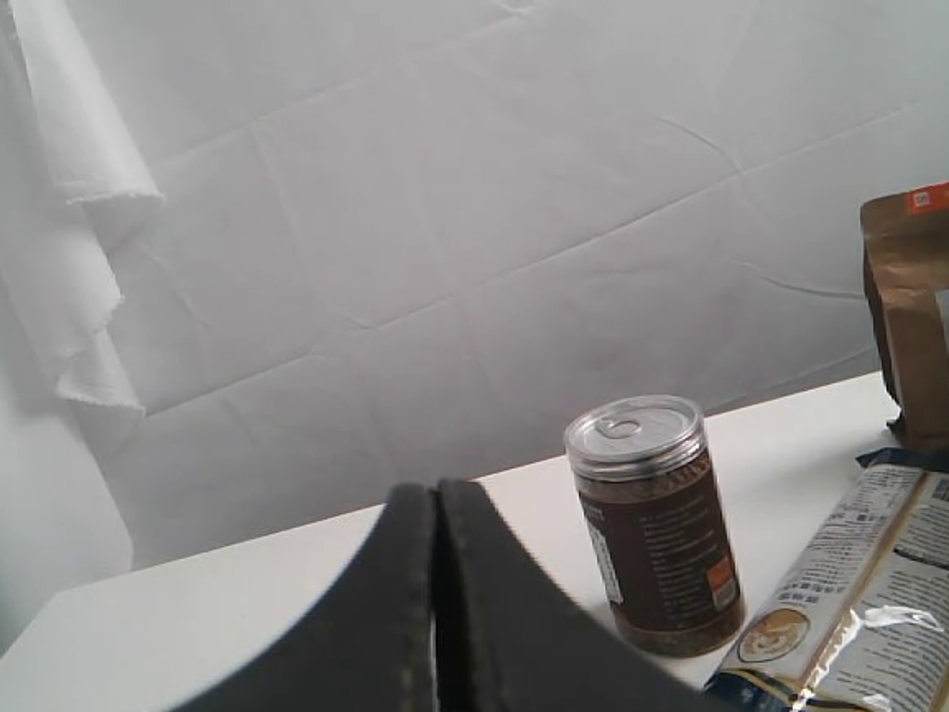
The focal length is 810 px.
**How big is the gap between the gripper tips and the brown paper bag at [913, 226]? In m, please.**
0.335

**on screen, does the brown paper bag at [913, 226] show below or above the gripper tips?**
above

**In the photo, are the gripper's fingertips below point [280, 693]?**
no

